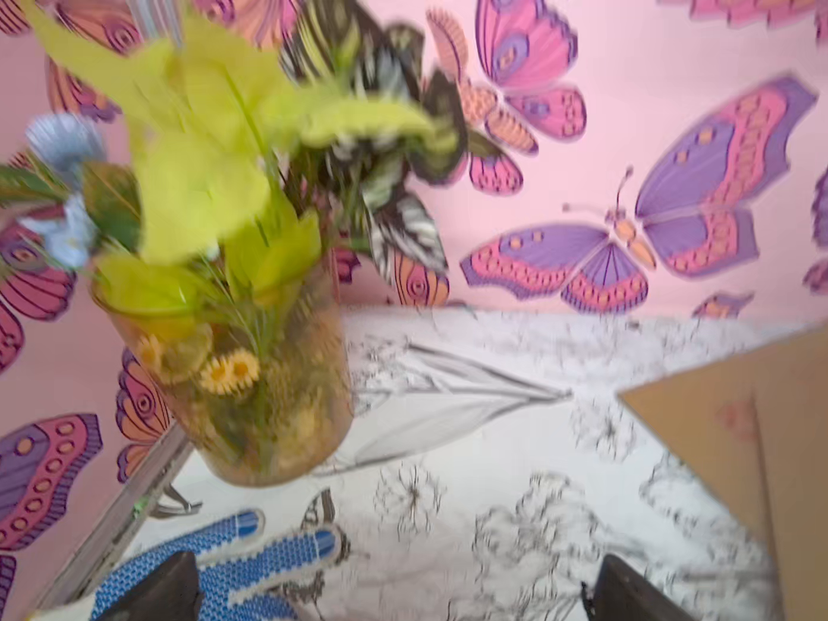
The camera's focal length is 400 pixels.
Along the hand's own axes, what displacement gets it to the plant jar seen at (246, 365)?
91 mm left, 31 mm down, 153 mm forward

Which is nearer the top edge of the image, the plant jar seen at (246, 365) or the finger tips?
the plant jar seen at (246, 365)

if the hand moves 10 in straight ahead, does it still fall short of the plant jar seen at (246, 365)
no

